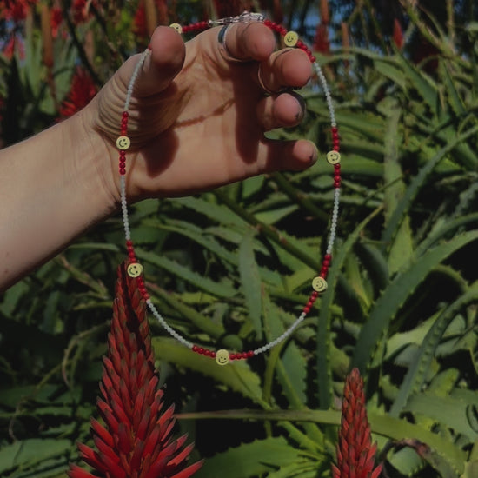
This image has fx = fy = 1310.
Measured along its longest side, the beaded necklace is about 7.6 in.
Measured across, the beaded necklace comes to 4.6 in.
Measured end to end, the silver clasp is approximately 1.1 in.
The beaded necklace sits 28.8 in from the camera.
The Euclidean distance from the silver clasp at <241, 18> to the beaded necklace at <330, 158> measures 3.6 in.
